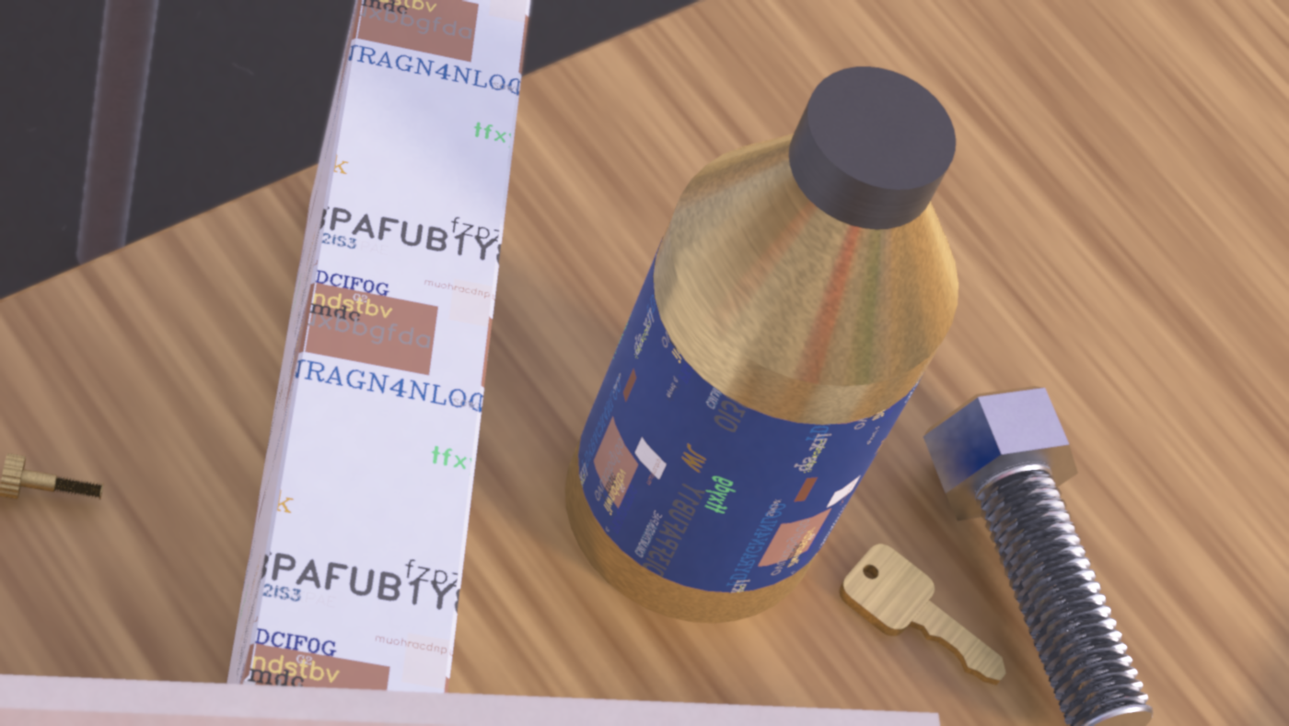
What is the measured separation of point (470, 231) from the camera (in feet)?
1.809

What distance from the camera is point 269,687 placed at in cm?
33.9

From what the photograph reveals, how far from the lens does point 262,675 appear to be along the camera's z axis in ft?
1.591

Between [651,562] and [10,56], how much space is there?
4.042 feet

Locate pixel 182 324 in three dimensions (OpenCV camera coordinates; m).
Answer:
(-0.108, -0.009, 0.629)

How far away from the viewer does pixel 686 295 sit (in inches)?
21.26

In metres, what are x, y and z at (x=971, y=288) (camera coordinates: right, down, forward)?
(0.084, -0.019, 0.692)

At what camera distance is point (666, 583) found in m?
0.606

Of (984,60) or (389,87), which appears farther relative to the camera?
(984,60)

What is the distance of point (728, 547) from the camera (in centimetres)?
58.9

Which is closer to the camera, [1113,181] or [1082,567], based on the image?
[1082,567]

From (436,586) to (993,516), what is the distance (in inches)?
7.00

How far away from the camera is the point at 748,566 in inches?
23.49

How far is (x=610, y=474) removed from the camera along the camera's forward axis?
1.951ft

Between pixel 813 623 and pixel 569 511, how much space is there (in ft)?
0.205

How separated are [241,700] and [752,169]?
0.229 m
